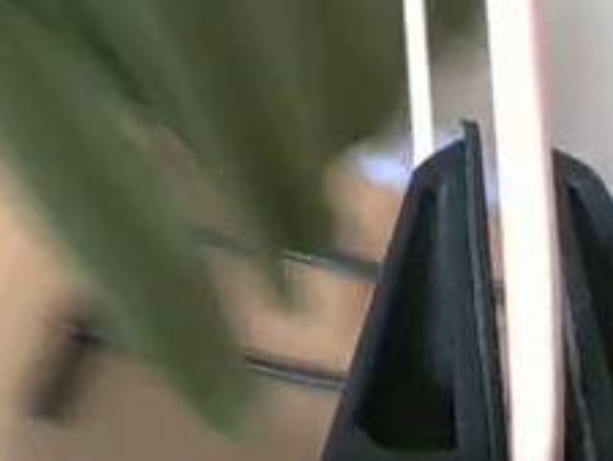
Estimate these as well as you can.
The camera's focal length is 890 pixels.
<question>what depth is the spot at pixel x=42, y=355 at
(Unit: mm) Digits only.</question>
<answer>1216</answer>
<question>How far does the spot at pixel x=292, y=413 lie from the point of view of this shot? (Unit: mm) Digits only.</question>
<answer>1139</answer>
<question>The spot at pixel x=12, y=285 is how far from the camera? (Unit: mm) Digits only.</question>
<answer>1244</answer>
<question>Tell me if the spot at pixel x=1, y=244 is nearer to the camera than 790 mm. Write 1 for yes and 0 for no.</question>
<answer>0</answer>
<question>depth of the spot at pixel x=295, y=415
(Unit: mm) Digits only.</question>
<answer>1137</answer>
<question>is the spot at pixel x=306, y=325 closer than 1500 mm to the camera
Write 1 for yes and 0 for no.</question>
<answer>1</answer>
